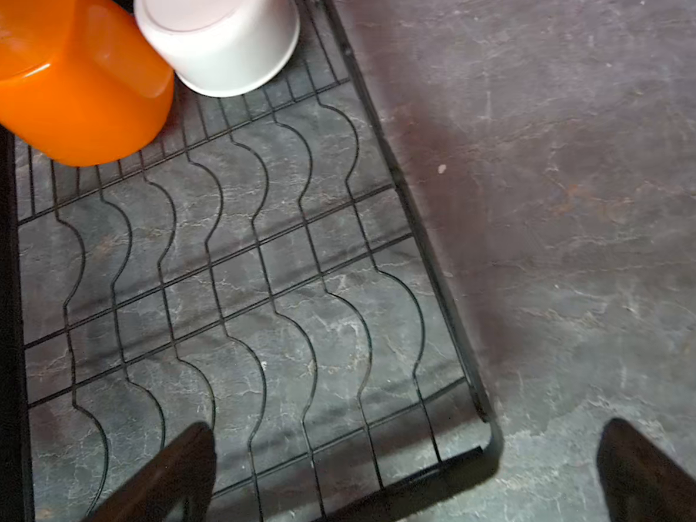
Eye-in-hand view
To get the orange bowl at pixel (58, 66) out of the picture by the shortest sideways route, do I slide it left or right?

left

If someone blew on the orange bowl at pixel (58, 66) from the side facing the middle of the photo, which way would it drift in the image, right or left?

left

Within the frame, could more equal-width items be lined up side by side to the right of the white bowl at pixel (217, 10) than to its left?

yes

